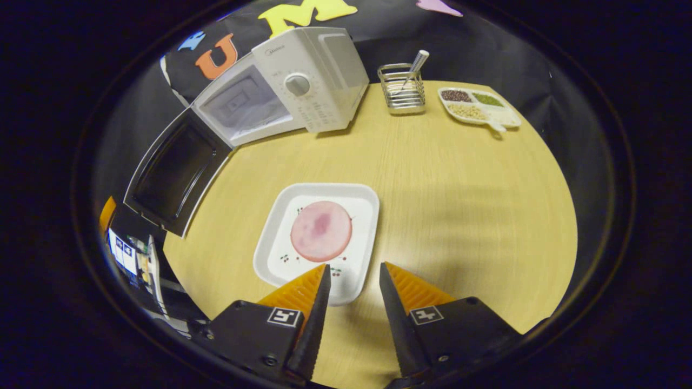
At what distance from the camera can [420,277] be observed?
141 mm

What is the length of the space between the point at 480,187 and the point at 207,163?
608mm

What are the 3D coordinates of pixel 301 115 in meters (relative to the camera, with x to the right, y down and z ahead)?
(-0.083, -0.169, 0.267)

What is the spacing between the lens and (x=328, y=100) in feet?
0.74

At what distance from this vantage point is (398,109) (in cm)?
27.2

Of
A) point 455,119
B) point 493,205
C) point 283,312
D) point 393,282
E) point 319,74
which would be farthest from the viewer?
point 455,119

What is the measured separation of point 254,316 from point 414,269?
0.14m

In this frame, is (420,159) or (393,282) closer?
(393,282)

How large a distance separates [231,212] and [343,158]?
9.84 inches

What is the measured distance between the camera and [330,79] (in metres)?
0.20

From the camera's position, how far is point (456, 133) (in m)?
0.22

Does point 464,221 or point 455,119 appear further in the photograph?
point 455,119

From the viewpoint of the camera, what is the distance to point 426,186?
193mm

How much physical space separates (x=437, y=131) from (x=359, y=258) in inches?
9.79

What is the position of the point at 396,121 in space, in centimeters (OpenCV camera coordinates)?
(8.8, -15.9, 27.6)

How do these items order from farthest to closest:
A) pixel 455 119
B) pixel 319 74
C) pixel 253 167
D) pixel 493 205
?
1. pixel 253 167
2. pixel 455 119
3. pixel 319 74
4. pixel 493 205

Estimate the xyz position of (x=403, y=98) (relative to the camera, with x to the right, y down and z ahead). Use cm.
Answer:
(10.9, -22.9, 27.6)

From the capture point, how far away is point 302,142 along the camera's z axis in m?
0.33

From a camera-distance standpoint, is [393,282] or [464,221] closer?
[393,282]

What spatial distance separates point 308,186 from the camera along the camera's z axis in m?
0.23

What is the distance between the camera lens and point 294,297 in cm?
8.9

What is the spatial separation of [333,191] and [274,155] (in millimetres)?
207

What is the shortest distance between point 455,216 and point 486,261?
0.07 meters
